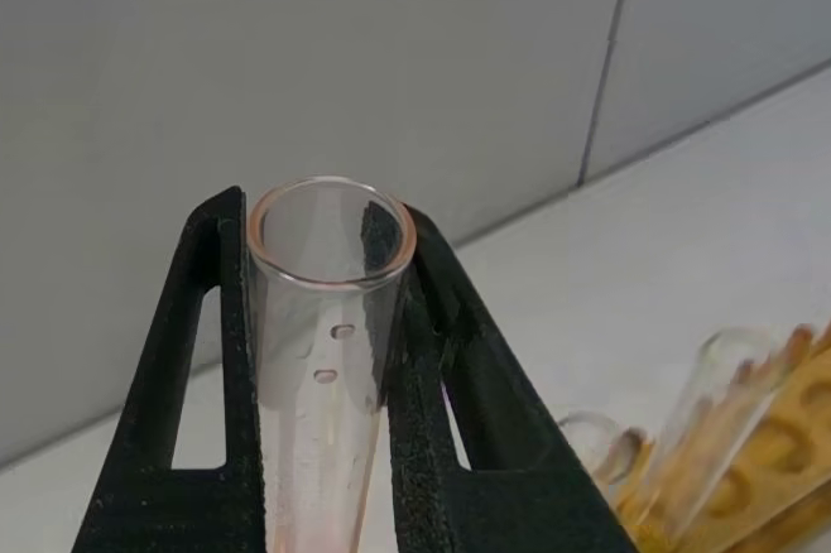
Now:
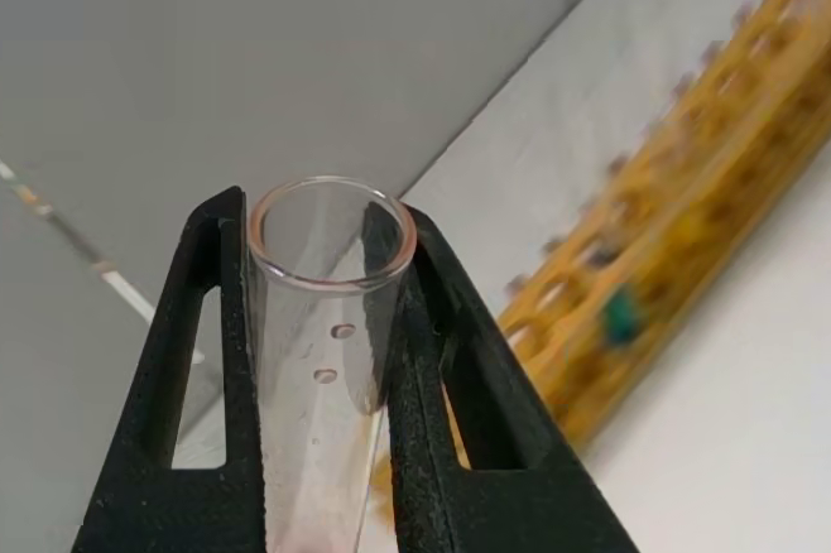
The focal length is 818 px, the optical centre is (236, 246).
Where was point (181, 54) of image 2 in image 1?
[40, 59]
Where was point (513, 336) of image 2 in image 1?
out of view
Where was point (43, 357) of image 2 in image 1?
out of view
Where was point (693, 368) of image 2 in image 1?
out of view
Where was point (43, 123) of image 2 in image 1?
out of view
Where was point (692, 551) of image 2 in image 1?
out of view
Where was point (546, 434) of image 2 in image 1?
on the gripper
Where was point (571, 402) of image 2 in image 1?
out of view
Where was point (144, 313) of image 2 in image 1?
out of view
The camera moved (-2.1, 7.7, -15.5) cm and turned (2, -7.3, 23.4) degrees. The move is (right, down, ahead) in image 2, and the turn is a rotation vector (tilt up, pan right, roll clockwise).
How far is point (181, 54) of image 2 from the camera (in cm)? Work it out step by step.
Match in image 1: (40, 59)
Lens distortion: small
With the camera's turn undone = (40, 59) rotated by (-2, 7.3, -23.4) degrees = (95, 162)
Parallax in y = 162 - 54 = 108 px
Pixels from centre = 162 - 246 = -84 px
Depth = (focal length × move down - pixels from centre × move ahead) / parallax = (818 × 7.7 - (-84) × (-15.5)) / 108 = (6298.6 - 1302) / 108 = 4996.6 / 108 = 46.3 cm
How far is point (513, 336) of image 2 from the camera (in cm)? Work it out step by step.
Match in image 1: out of view, so can't triangulate
Estimated depth ≈ 38.9 cm
